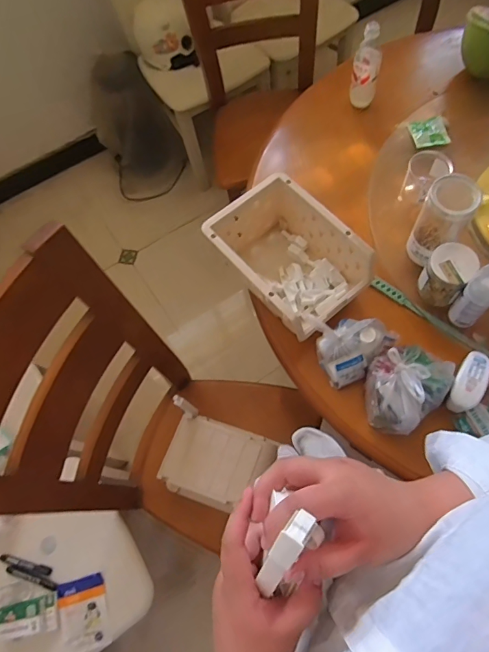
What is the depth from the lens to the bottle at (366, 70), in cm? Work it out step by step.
Edges: (375, 21), (358, 109)
Physical span parallel to the image plane ≈ 20.2 cm
Span in pixels = sqrt((375 - 358)^2 + (109 - 21)^2) = 90 px
Focal length ≈ 420 px
Depth = focal length * physical span / span in pixels = 420 * 20.2 / 90 = 94.3 cm
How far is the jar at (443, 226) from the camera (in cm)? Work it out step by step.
Edges: (467, 176), (415, 263)
Physical span parallel to the image plane ≈ 18.2 cm
Span in pixels = sqrt((467 - 415)^2 + (263 - 176)^2) = 101 px
Depth = focal length * physical span / span in pixels = 420 * 18.2 / 101 = 75.7 cm
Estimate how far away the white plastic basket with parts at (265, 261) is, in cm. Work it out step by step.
Edges: (239, 197), (347, 305)
Physical span parallel to the image plane ≈ 29.2 cm
Span in pixels = sqrt((347 - 239)^2 + (305 - 197)^2) = 153 px
Depth = focal length * physical span / span in pixels = 420 * 29.2 / 153 = 80.2 cm
